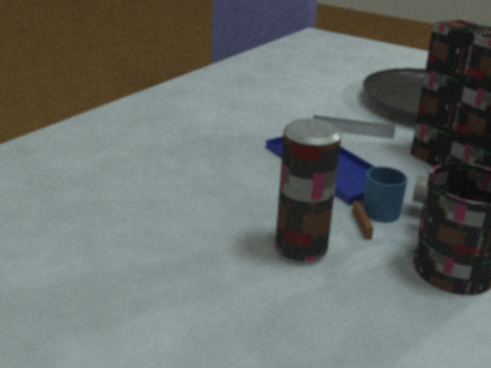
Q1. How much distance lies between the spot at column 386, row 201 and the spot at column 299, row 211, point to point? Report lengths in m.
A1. 0.134

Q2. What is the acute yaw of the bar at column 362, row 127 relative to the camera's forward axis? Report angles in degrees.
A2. 78

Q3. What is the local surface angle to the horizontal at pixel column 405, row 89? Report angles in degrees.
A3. 1

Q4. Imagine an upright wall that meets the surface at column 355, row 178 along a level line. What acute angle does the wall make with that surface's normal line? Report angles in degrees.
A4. 0

